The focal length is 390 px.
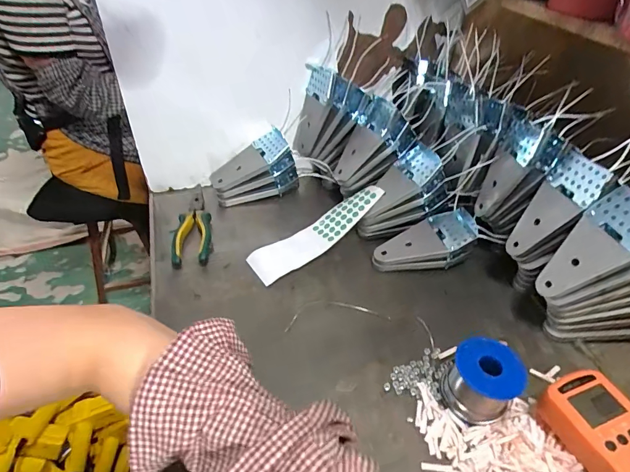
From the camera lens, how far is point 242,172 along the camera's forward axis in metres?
0.63

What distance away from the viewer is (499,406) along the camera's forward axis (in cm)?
38.4

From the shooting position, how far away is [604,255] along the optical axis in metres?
0.40

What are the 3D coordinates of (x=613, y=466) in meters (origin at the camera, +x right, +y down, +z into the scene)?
(0.240, 0.186, 0.312)

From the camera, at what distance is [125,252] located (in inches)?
64.10

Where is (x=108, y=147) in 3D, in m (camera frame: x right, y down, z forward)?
(-0.541, -0.232, 1.013)

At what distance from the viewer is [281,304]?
49.3cm

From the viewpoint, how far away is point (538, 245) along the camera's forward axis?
46.8 cm

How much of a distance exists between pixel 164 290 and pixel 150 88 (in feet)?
0.90

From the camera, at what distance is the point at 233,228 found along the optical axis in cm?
61.0

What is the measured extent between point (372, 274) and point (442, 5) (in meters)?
0.42

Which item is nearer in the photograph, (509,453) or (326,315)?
(509,453)

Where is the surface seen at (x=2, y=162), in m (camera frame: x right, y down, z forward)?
(-1.709, -0.403, 2.114)

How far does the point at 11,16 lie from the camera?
2.459ft

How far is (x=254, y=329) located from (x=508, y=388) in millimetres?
278

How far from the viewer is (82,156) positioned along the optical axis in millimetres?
1019

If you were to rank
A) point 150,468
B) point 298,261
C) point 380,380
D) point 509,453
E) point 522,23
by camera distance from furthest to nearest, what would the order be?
1. point 522,23
2. point 298,261
3. point 380,380
4. point 509,453
5. point 150,468

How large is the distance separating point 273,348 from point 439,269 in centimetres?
25.9

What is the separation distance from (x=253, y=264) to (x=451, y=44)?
1.496ft

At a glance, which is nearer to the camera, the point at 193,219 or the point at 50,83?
the point at 193,219

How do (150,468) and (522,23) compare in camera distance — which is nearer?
(150,468)

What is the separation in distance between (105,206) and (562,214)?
3.732 feet

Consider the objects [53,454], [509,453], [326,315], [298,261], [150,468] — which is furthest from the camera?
[53,454]
